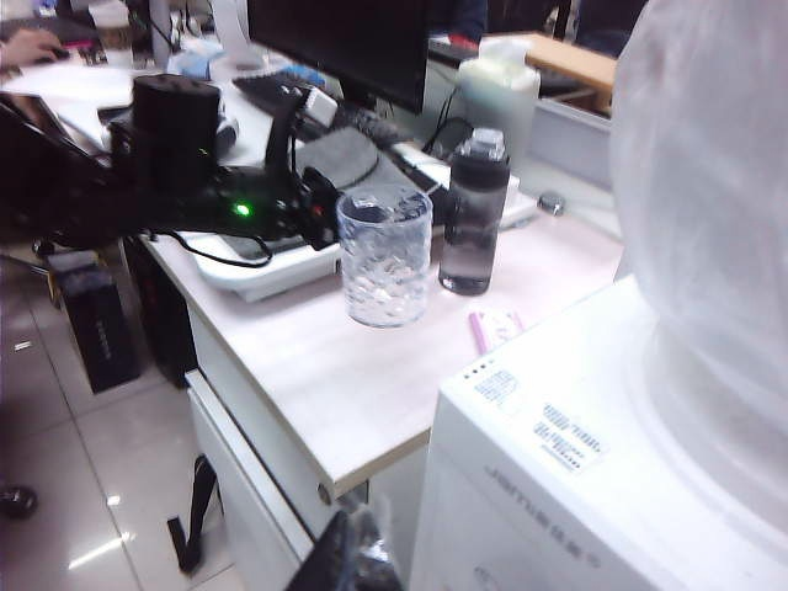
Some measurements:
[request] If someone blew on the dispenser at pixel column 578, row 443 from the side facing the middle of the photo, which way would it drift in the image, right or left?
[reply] Right.
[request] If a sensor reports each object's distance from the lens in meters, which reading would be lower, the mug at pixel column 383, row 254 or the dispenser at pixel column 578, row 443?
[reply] The dispenser.
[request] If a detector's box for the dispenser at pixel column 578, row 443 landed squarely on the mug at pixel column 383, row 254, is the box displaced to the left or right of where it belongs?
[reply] Left.
